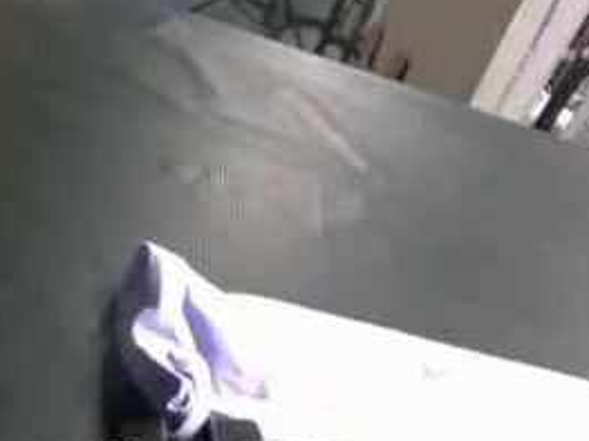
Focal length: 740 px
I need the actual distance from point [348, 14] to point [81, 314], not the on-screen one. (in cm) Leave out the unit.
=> 350.1
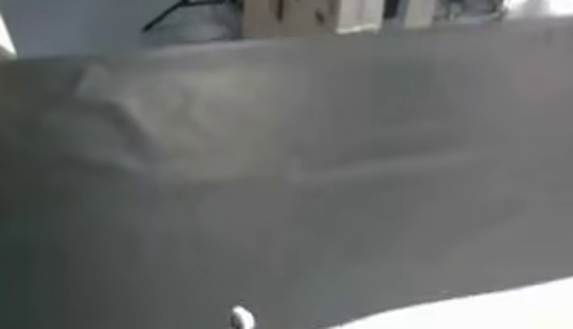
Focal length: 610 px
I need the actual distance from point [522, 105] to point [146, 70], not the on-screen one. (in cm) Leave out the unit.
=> 31.9
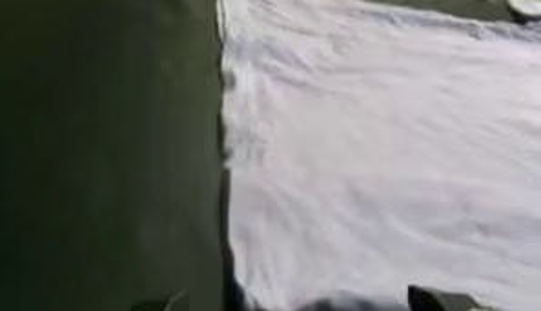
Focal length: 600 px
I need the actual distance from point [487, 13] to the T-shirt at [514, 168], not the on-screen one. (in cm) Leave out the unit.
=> 31.5
